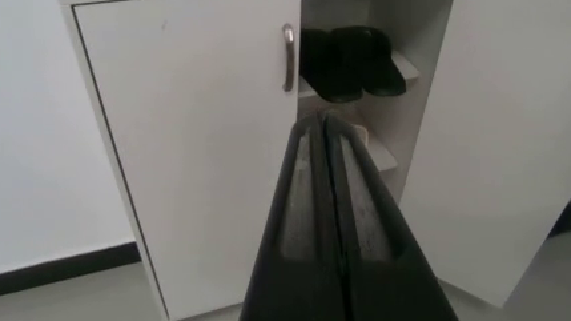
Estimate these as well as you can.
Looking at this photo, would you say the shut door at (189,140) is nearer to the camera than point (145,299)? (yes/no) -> yes
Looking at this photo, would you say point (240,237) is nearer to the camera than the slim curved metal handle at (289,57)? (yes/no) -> no
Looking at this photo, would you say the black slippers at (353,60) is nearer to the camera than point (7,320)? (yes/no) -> yes
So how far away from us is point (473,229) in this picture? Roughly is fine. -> approximately 72 centimetres
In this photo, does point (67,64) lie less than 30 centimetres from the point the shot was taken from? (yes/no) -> no
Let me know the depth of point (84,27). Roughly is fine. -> approximately 39 centimetres
